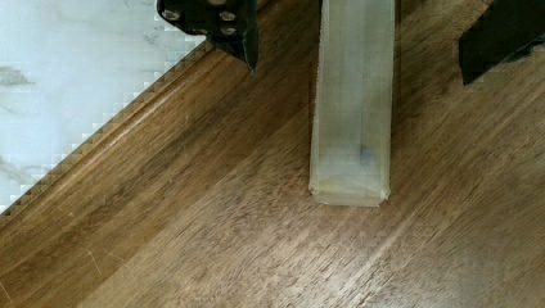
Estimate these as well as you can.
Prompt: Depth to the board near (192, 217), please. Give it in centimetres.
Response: 19.8 cm

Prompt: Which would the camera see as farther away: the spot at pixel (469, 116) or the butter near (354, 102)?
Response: the spot at pixel (469, 116)

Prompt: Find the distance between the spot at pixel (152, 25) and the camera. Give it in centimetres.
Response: 24.6 cm

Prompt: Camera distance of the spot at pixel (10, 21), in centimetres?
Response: 26.1 cm

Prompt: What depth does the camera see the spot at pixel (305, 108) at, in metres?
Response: 0.203 m

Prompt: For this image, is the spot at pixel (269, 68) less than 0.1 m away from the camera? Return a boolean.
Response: false

